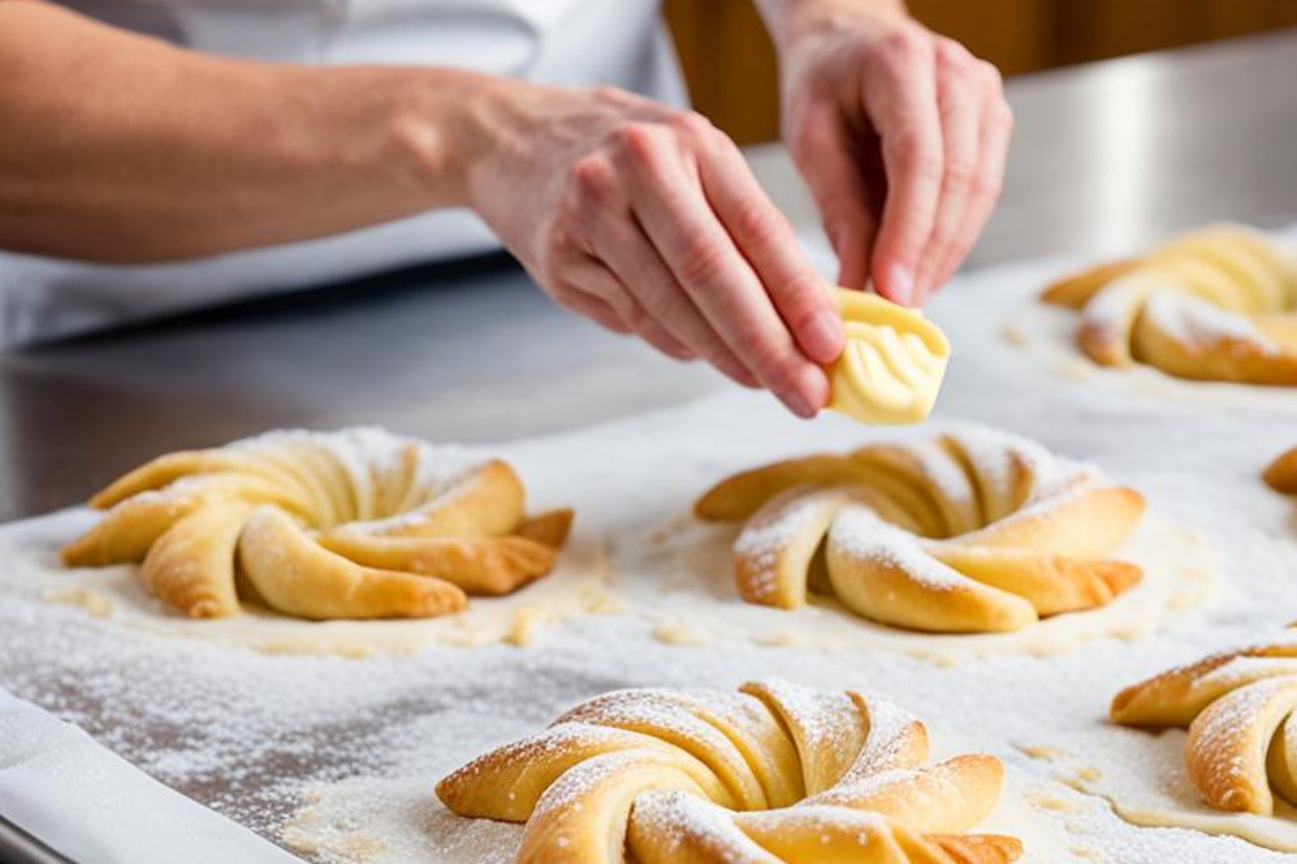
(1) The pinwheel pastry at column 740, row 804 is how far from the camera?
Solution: About 104.8 cm.
